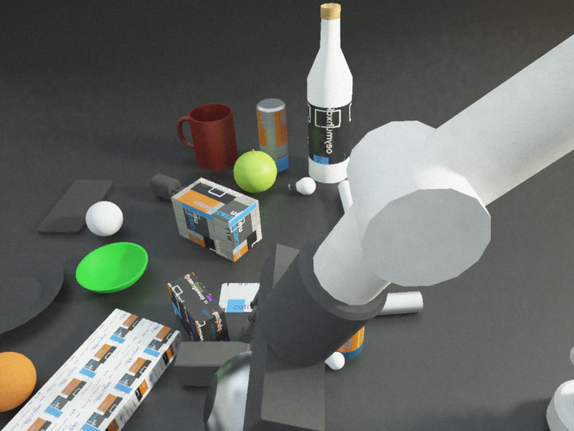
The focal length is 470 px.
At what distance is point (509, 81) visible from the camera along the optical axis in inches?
8.85

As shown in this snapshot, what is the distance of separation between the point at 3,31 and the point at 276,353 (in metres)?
2.019

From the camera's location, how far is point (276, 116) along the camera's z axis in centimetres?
84.0

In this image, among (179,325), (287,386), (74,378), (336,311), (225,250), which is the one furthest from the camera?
(225,250)

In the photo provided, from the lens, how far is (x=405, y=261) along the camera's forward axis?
0.223 metres

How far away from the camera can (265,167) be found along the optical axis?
0.821m

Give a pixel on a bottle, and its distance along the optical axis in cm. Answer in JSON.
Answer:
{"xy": [329, 103], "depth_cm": 78.4}

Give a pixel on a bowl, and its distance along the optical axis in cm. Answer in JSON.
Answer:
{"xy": [112, 267], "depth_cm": 71.4}

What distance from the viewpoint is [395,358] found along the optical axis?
1.866 ft

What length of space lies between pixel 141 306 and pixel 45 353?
0.128m

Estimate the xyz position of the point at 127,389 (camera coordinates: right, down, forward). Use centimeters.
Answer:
(-17.6, 19.2, 52.0)

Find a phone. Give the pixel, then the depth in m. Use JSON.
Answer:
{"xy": [74, 207], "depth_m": 0.838}

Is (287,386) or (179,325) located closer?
(287,386)

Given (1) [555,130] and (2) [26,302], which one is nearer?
(1) [555,130]

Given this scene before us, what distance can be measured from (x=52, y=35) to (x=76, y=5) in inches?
18.35

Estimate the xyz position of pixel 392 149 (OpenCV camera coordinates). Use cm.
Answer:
(5.1, -3.2, 23.0)

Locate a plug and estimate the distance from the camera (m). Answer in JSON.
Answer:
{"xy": [165, 186], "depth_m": 0.832}

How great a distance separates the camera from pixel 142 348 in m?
0.564

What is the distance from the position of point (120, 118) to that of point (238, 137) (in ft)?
1.051

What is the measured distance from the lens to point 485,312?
619 millimetres

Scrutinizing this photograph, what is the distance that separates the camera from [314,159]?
0.862m
